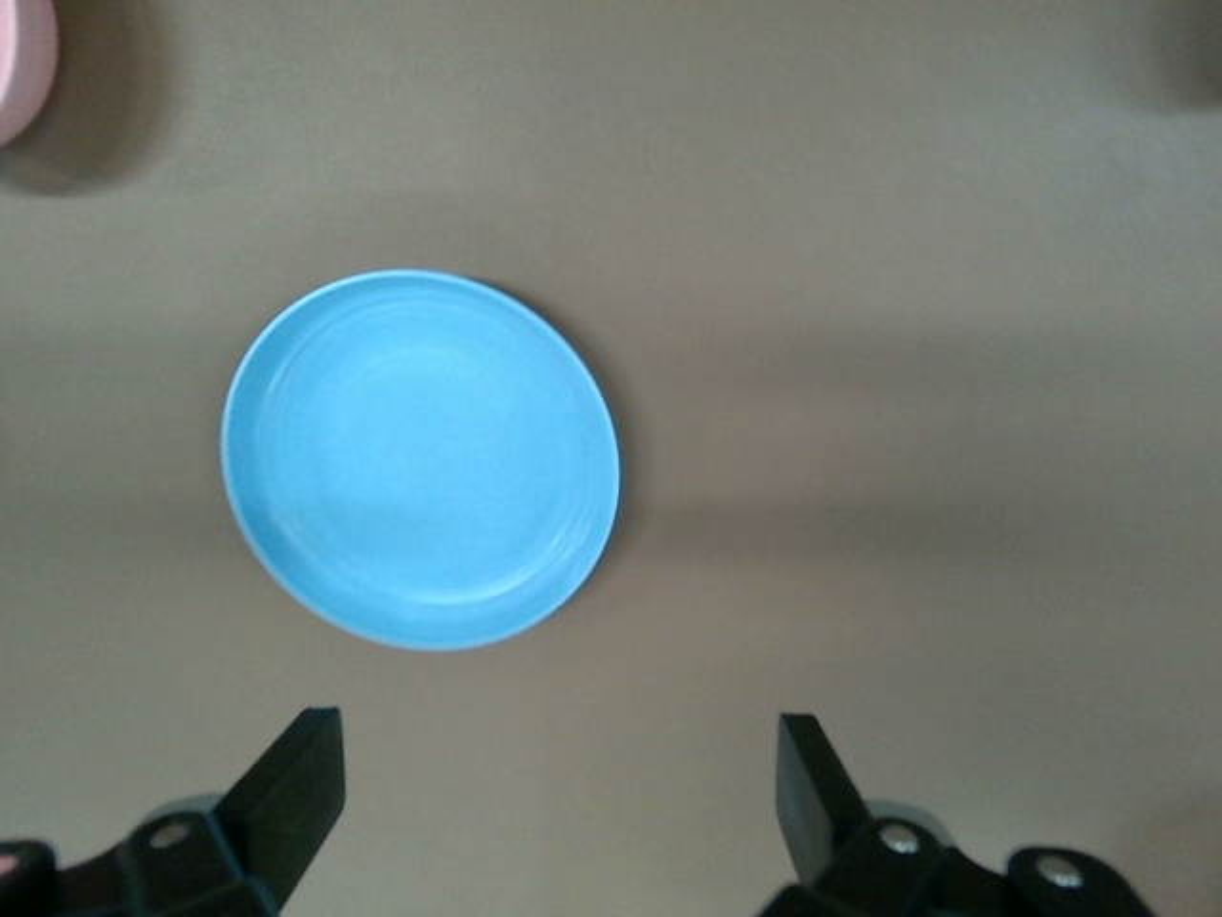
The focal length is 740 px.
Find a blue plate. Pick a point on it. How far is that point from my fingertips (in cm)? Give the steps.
Where the fingertips would meet: at (567, 730), depth ≈ 16.4 cm
Blue plate: at (422, 459), depth ≈ 38.3 cm
Forward = object depth - fingertip depth = 38.3 - 16.4 = 21.9 cm
Right of the fingertips ≈ -8.9 cm
Down from the fingertips ≈ -6.1 cm
Distance = sqrt(forward^2 + right^2 + down^2) = sqrt(21.9^2 + (-8.9)^2 + (-6.1)^2) = 24.4 cm
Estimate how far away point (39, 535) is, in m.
0.406
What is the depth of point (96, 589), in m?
0.416
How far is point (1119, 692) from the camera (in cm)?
42.6
